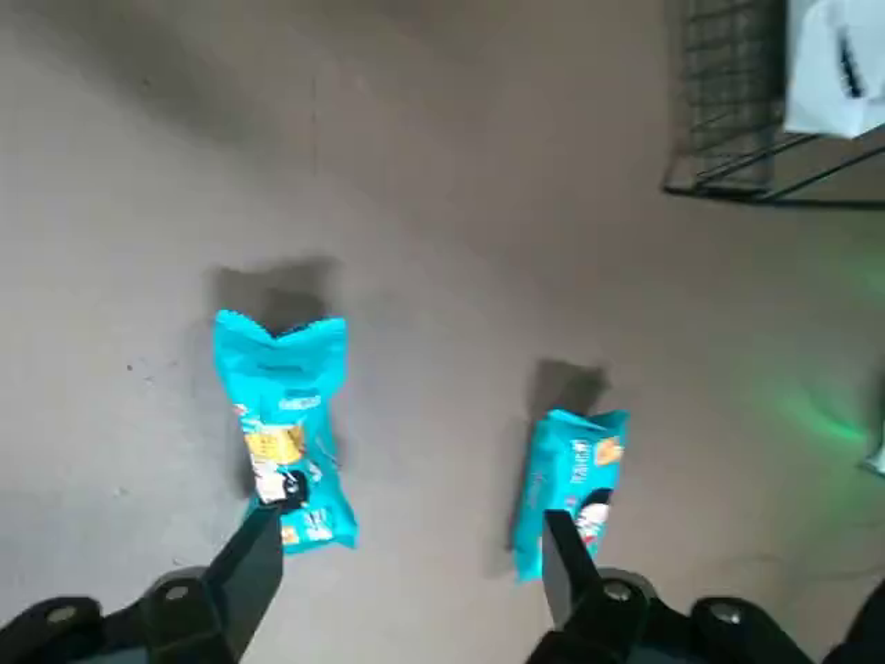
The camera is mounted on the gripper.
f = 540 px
Does the direction the gripper faces take it within 30mm of the cyan chips packet near 281,381?
[A] No
[B] Yes
[A] No
Along the tool's pointing axis, how far past the tip is the cyan chips packet near 281,381?
[A] 63mm
[B] 107mm
[A] 63mm
